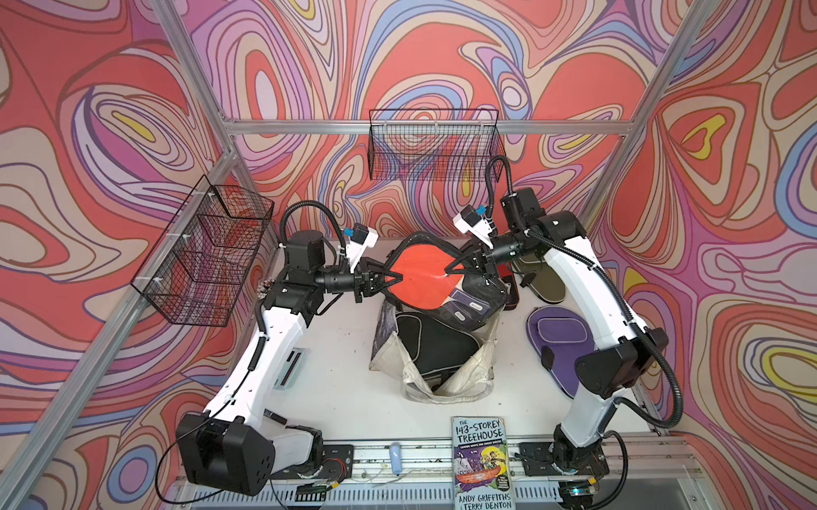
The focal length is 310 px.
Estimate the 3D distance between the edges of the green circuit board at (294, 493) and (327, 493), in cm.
7.4
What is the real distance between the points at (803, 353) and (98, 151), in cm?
127.4
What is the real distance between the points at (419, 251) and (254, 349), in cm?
34.0
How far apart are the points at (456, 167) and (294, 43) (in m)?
0.558
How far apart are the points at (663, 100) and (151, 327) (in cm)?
137.0
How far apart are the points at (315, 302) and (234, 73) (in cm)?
68.5
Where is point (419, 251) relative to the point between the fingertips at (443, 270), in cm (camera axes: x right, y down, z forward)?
-5.3, -3.9, -3.8
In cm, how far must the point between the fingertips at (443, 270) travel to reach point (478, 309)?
12.9
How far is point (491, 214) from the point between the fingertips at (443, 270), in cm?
15.6
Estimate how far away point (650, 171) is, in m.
0.859
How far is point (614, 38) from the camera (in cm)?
77.4
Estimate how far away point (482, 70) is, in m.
0.831
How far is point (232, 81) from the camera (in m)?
0.824
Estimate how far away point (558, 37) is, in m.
0.768
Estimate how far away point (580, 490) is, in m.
0.719
